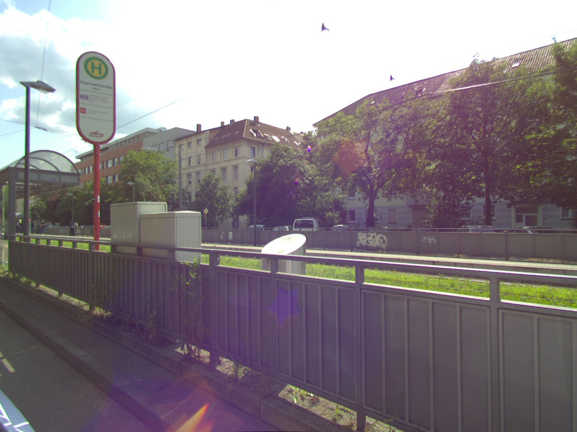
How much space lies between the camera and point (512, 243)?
11.5 meters

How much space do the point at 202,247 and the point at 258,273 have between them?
694cm

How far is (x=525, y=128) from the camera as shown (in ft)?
69.1

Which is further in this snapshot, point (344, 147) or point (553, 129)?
point (344, 147)

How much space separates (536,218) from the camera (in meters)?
32.8

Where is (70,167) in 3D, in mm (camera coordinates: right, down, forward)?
(-5958, -1277, 9643)

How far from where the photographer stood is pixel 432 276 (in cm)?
985

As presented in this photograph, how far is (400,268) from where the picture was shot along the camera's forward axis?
37.4 ft

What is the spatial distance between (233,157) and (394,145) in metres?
38.2

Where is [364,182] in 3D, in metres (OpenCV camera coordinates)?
(5.81, -2.52, 27.98)

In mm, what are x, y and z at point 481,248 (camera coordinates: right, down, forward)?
(6391, 1060, 12132)

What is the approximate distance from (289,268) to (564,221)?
99.7 ft

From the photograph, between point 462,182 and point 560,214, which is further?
point 560,214

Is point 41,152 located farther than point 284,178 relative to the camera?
No

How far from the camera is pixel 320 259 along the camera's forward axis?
44.0ft

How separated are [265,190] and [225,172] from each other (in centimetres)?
2951

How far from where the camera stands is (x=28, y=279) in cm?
719

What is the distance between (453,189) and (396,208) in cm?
1623

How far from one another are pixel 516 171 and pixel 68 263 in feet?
73.2

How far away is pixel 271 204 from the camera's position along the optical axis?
3381cm

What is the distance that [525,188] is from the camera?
23769 millimetres

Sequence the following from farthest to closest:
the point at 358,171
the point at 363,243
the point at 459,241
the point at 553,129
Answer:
the point at 358,171 → the point at 553,129 → the point at 363,243 → the point at 459,241

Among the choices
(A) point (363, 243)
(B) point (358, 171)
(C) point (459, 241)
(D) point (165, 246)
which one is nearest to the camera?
(D) point (165, 246)
